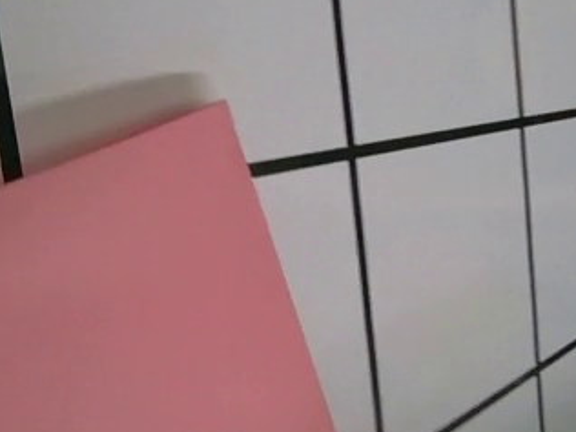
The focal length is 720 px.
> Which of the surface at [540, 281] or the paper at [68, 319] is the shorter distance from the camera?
the paper at [68, 319]
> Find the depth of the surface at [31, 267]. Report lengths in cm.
about 14.5 cm
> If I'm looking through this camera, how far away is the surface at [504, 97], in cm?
about 26.9 cm
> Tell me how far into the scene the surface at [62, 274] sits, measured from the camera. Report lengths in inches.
about 5.9 in
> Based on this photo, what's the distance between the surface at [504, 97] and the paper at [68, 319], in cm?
about 18.5 cm
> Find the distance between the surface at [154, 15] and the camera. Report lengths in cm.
about 16.3 cm
